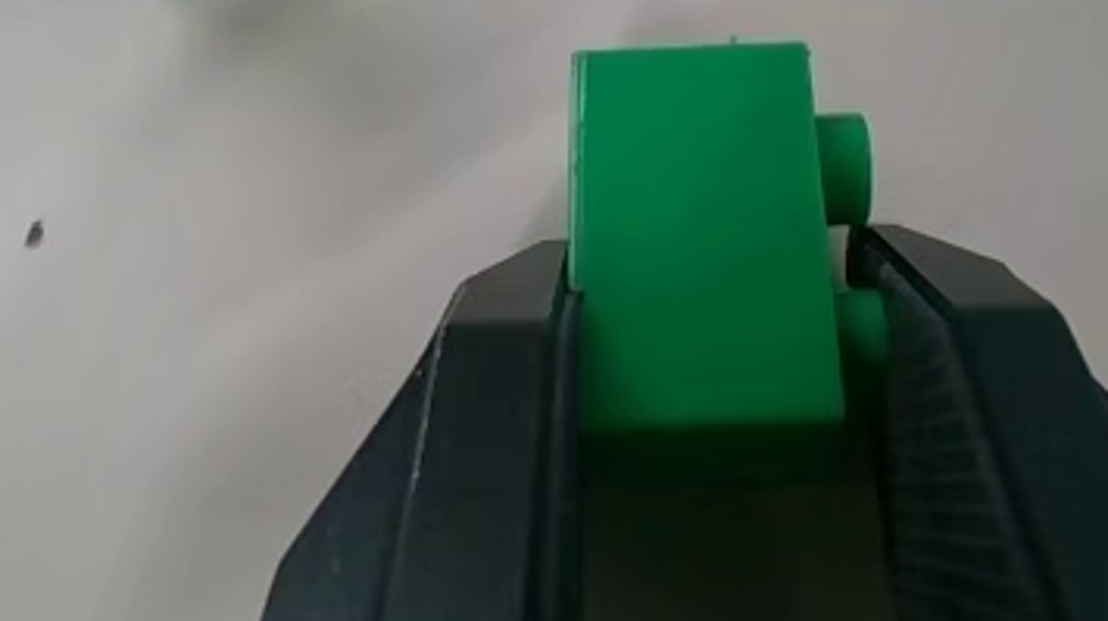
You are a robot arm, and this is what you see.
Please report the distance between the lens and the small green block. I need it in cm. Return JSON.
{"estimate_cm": 8.7}
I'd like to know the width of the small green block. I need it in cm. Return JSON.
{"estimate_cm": 1.8}
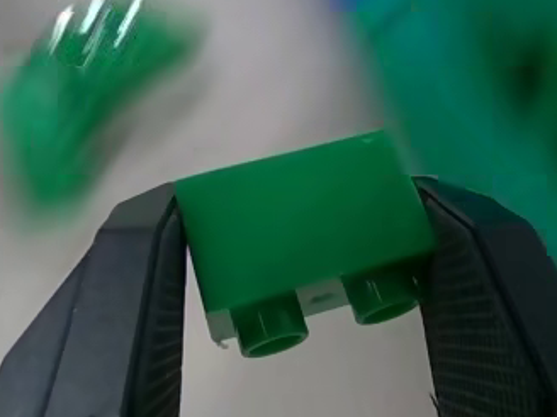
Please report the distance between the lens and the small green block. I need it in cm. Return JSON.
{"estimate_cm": 8.7}
